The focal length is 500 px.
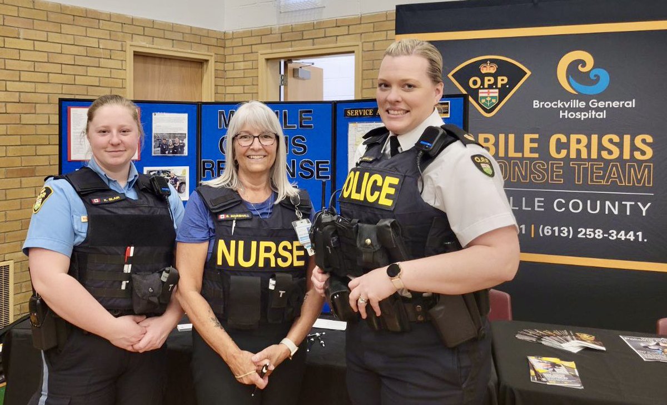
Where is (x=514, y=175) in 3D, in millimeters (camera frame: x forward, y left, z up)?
(3729, -1347, 199)

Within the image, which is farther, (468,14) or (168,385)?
(468,14)

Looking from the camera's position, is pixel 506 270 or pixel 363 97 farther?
pixel 363 97

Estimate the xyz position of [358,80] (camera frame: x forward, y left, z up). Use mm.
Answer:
(5012, -248, 1218)

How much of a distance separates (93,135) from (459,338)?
132cm

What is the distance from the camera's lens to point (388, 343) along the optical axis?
1322mm

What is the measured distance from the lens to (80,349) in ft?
5.18

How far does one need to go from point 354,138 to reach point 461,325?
7.35 feet

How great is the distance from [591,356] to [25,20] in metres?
4.73

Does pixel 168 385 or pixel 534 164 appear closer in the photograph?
pixel 168 385

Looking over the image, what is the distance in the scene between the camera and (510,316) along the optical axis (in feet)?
8.57

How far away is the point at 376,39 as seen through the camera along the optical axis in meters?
4.92

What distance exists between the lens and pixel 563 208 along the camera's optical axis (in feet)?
11.9

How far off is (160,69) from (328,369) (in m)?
4.36

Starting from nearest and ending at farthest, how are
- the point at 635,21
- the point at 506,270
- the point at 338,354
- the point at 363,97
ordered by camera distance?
the point at 506,270 → the point at 338,354 → the point at 635,21 → the point at 363,97

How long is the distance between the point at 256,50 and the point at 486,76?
9.35 ft

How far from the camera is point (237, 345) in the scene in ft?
5.36

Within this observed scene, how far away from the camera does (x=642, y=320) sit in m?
3.50

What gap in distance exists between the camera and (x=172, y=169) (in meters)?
3.70

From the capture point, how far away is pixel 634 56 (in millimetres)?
3436

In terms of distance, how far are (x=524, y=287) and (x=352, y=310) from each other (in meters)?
2.78

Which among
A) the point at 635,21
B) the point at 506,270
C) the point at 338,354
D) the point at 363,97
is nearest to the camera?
the point at 506,270

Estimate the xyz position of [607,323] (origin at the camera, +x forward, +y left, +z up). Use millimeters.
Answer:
(3572, -1957, -864)
